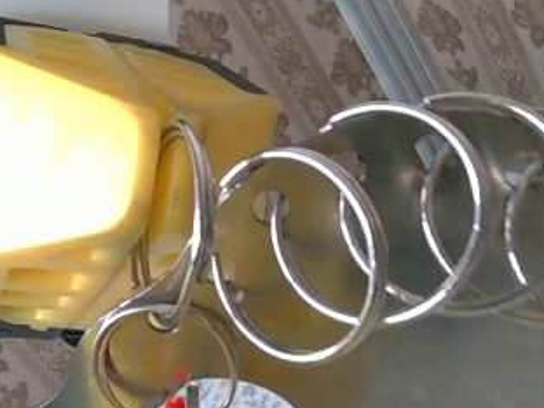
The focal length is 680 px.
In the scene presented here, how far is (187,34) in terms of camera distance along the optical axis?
76.0 centimetres

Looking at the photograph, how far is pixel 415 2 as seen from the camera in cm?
78.3

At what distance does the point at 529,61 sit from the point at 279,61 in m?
0.262

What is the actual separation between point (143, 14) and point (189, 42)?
621 mm

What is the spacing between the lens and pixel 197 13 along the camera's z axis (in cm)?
76.0

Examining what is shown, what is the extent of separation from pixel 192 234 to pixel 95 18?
93mm

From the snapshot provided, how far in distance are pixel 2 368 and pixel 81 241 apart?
0.740 m

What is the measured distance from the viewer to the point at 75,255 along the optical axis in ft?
0.277

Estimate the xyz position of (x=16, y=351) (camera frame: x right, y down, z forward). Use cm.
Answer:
(-29.2, 16.9, 74.3)

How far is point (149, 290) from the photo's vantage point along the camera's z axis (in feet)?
0.296

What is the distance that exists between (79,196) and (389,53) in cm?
79.9

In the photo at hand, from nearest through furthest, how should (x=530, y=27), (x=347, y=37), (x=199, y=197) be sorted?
(x=199, y=197)
(x=530, y=27)
(x=347, y=37)

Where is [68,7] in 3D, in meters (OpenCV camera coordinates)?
(-0.047, -0.045, 0.153)

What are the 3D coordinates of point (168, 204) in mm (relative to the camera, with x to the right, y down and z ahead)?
(-12, 0, 80)

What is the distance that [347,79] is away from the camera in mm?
851

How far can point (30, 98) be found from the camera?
0.280ft

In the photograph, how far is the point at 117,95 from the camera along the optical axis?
81 millimetres

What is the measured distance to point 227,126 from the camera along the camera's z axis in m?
0.093

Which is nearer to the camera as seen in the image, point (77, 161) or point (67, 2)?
point (77, 161)

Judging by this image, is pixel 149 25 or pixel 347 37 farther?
pixel 347 37

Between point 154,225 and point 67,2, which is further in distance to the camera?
point 67,2

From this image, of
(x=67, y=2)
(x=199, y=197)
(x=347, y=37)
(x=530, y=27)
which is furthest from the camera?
(x=347, y=37)
